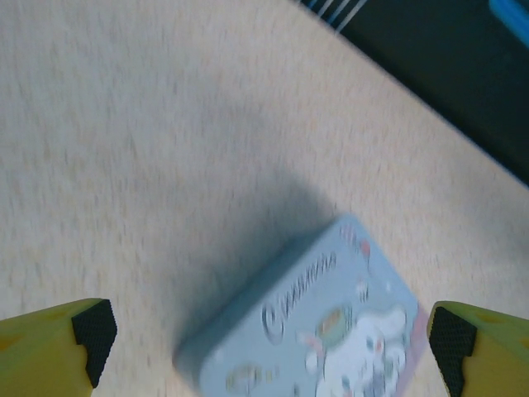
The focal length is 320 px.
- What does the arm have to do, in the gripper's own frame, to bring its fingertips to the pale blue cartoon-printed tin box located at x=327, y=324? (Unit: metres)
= 0.041 right; 0.109 down; 0.094 forward
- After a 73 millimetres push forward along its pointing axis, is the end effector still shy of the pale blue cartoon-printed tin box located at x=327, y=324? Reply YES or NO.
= YES
